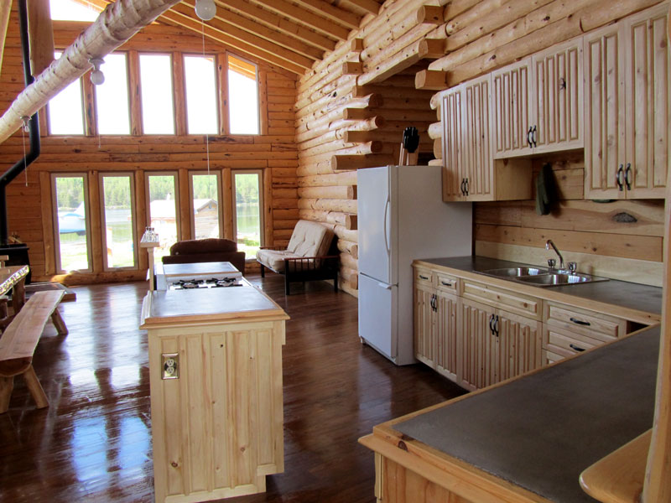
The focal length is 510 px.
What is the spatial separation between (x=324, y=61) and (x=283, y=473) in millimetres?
6959

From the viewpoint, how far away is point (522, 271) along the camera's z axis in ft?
12.6

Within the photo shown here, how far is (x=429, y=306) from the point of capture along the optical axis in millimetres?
4180

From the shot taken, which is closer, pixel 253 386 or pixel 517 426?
pixel 517 426

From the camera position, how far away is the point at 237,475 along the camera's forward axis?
100 inches

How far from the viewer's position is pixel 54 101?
916 centimetres

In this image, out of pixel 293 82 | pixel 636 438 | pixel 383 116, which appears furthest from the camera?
pixel 293 82

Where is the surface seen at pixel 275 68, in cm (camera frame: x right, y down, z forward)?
(-117, -357, 1002)

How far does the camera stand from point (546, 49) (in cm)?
318

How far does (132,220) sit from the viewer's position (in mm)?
9555

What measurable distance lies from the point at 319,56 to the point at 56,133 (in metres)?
4.88

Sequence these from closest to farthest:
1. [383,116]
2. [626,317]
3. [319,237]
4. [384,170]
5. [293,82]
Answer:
[626,317] < [384,170] < [383,116] < [319,237] < [293,82]

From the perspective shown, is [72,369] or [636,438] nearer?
[636,438]

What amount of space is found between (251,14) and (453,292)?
5716mm

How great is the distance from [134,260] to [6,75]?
3.78 meters

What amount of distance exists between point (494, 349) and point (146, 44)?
8.71 meters

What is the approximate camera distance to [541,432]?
47.8 inches

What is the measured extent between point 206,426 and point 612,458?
1.99 metres

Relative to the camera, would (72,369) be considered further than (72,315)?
No

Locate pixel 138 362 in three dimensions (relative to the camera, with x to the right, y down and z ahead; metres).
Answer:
(-1.78, 1.01, 4.67)

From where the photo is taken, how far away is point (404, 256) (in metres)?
4.34

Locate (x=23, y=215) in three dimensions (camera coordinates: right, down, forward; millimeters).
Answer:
(-5456, -637, 8984)

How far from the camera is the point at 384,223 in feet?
14.3
